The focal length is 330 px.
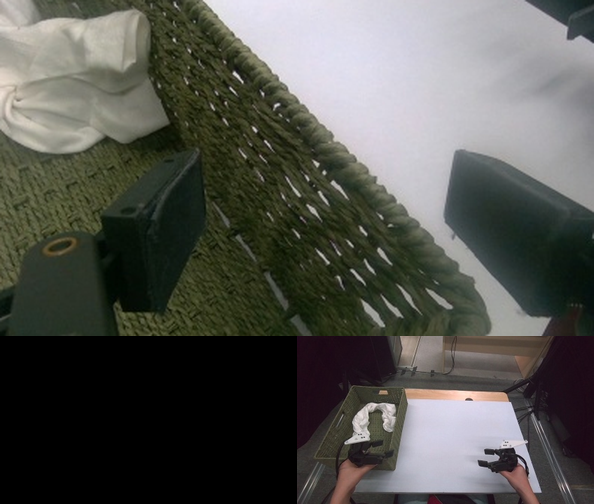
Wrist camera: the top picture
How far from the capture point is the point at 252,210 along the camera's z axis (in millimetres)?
166

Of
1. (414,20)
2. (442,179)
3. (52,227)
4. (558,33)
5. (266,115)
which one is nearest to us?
(266,115)

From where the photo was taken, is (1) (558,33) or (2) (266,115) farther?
(1) (558,33)

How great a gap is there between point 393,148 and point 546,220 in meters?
0.21

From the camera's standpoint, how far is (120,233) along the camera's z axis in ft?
0.21

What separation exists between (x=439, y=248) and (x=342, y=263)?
0.139 feet

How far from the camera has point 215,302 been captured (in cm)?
17.7

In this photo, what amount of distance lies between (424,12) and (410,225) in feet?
1.38

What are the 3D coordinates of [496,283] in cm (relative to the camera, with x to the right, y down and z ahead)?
(14.3, 8.2, 23.3)

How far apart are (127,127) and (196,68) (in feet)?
0.26

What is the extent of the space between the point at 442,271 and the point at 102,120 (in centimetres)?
20.1

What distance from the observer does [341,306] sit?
0.454ft

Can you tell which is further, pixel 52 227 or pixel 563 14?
pixel 563 14

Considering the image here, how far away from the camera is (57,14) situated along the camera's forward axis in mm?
265

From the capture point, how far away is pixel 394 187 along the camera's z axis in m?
0.26

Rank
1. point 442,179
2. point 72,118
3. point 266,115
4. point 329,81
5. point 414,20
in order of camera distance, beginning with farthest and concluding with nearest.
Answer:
point 414,20 > point 329,81 > point 442,179 > point 72,118 > point 266,115

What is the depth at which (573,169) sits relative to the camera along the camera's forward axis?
0.32 metres

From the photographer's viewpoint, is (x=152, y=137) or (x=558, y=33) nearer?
(x=152, y=137)

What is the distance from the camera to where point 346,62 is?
331 mm

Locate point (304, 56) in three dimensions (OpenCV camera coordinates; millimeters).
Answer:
(8, -111, 320)

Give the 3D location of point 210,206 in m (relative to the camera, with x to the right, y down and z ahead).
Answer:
(-0.054, 0.024, 0.204)

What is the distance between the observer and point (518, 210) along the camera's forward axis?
0.08 metres
